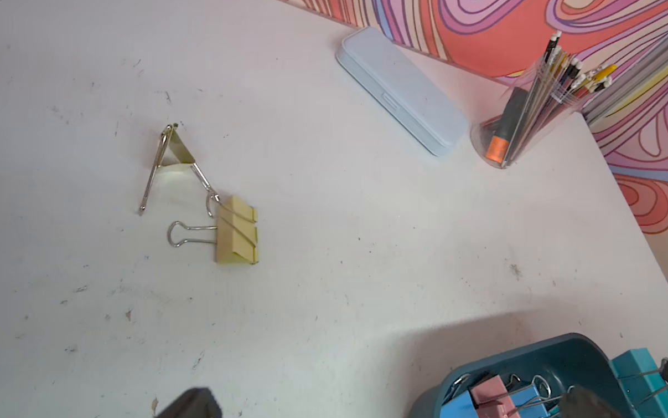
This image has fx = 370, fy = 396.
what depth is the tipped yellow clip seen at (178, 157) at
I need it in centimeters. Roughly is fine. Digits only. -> 35
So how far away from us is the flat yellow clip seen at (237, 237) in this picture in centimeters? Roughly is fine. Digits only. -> 33
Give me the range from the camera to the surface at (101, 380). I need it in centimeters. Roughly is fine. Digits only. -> 27
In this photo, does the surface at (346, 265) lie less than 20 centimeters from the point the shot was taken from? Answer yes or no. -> no
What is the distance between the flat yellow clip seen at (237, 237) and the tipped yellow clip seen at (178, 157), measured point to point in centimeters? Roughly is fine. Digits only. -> 9
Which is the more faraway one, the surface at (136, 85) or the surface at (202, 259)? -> surface at (136, 85)
